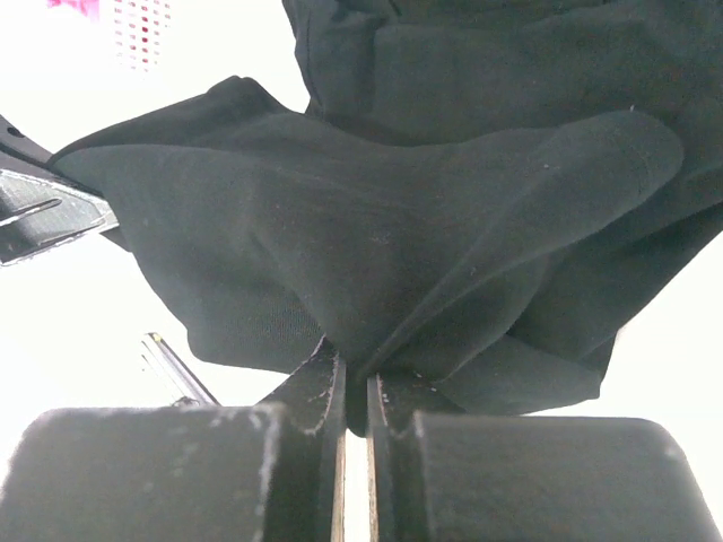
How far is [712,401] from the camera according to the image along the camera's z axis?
20.1cm

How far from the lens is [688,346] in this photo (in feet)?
0.673

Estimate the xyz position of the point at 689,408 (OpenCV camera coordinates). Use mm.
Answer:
(157, 64, 207)

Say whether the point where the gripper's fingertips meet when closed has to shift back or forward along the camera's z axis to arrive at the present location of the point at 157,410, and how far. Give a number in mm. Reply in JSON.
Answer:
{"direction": "back", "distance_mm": 116}

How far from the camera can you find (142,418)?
3.3 cm

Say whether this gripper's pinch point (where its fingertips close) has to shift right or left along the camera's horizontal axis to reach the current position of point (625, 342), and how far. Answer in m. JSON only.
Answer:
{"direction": "right", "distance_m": 0.137}

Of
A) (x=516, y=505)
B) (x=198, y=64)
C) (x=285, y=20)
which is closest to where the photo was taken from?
(x=516, y=505)

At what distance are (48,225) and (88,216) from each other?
26 millimetres

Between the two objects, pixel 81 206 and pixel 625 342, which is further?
pixel 81 206

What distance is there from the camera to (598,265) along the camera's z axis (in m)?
0.200

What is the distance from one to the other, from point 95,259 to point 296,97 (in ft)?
1.800

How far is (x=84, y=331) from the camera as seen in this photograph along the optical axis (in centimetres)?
76.8

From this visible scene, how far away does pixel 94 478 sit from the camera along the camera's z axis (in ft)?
0.098

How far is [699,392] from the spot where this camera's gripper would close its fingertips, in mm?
174

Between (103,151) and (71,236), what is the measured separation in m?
0.058

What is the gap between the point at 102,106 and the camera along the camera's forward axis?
0.693m

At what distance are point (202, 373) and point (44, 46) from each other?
52.4 centimetres

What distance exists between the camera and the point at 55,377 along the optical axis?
757 millimetres

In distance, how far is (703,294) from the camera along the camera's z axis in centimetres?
19.9

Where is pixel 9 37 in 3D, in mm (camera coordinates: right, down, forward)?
(-487, -327, 601)

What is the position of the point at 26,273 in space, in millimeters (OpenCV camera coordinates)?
(-532, -1, 685)

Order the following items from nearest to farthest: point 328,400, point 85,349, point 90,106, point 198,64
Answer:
point 328,400
point 198,64
point 90,106
point 85,349

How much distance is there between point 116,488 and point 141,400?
3.167 ft

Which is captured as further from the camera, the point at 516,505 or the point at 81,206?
the point at 81,206

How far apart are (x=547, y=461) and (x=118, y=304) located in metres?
0.894

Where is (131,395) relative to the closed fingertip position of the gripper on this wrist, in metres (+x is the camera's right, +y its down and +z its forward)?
(-0.456, 0.223, 0.712)
